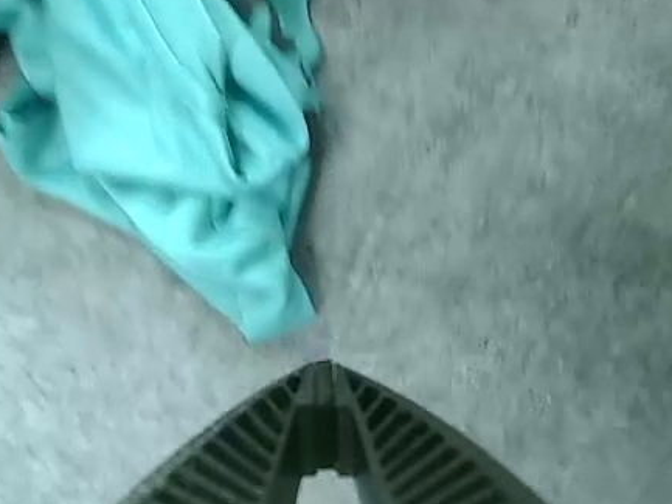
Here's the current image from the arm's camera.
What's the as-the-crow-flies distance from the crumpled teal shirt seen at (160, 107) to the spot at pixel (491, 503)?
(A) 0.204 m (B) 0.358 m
(A)
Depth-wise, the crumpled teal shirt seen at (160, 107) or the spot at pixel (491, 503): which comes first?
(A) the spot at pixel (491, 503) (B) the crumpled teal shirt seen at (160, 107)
(A)
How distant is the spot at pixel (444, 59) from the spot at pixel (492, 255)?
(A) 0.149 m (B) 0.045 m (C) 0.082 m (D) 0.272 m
(C)
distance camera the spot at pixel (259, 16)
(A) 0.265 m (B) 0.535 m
(A)
